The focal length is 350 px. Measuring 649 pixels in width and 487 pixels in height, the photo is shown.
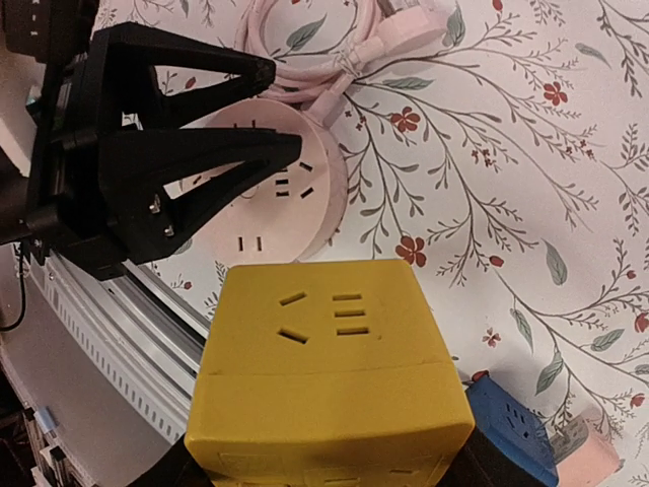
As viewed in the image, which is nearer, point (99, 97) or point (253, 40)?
point (99, 97)

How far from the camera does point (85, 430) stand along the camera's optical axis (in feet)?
1.254

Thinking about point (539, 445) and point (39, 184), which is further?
point (539, 445)

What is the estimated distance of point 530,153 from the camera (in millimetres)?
160

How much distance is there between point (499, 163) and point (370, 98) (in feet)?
0.266

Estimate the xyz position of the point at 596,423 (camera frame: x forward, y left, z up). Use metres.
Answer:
(0.156, -0.177, -0.119)

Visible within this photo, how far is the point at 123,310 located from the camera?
291mm

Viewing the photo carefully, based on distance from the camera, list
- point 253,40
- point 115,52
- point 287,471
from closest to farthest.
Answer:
point 287,471
point 115,52
point 253,40

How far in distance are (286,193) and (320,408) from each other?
13.4 centimetres

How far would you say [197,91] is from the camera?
0.162 metres

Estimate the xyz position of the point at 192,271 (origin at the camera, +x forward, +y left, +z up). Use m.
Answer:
(0.249, 0.102, -0.023)

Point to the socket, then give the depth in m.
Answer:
(274, 203), 0.185 m

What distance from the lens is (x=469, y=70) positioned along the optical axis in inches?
6.51

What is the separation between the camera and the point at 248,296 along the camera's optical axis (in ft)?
0.297

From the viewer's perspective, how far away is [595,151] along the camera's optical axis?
0.145 meters

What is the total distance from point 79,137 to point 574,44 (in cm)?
24.2

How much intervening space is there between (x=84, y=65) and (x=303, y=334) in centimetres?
13.3

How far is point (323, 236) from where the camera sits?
0.637ft
